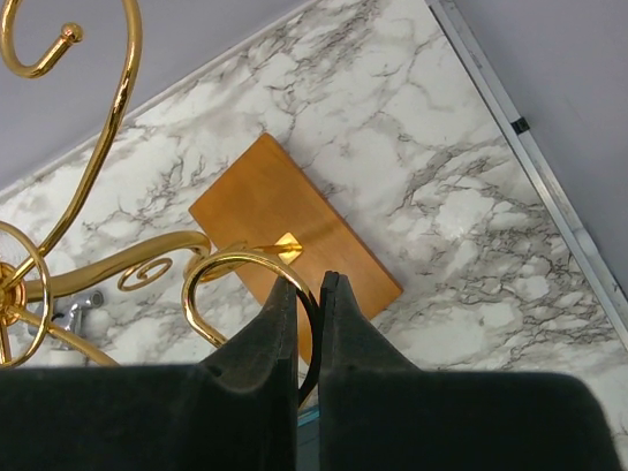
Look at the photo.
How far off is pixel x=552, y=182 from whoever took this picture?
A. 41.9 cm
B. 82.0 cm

A

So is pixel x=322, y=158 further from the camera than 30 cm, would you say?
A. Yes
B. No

A

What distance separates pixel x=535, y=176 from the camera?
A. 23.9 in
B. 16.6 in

B

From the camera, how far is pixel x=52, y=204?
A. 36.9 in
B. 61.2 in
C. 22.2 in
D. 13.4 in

C

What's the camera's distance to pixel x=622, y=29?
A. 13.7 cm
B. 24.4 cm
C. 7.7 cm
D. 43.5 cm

B

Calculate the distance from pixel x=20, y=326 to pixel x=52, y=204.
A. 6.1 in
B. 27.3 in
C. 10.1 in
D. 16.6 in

A

